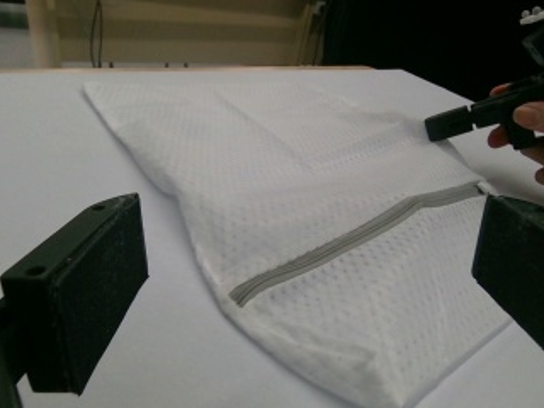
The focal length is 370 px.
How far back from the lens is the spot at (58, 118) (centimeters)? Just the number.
33

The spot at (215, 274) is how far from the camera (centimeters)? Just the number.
22

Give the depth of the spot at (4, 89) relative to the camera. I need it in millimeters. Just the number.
357

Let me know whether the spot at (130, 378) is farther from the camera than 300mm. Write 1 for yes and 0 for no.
0

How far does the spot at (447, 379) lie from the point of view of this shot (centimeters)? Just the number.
19

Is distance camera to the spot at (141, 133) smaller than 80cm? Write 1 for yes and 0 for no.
1

